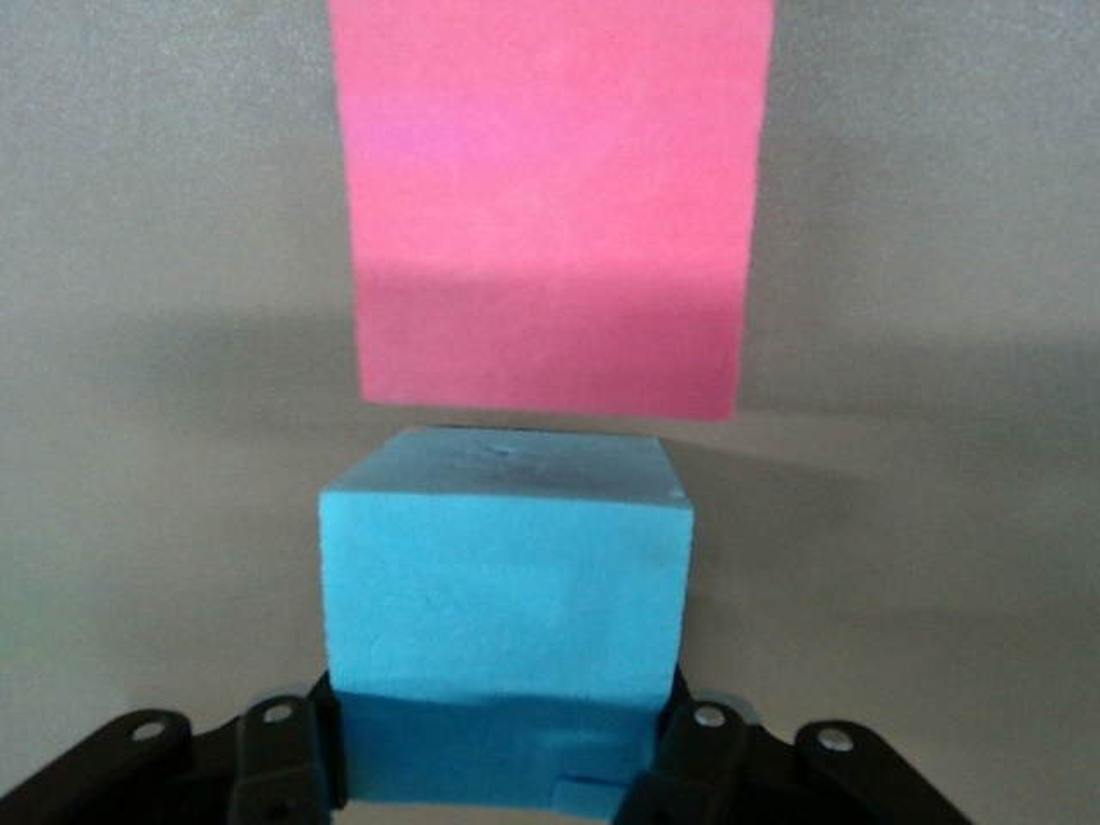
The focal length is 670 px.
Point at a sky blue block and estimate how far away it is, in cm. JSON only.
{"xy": [506, 566], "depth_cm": 10.6}
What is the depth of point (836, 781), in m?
0.096
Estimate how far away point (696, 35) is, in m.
0.087
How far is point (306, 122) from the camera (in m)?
0.150
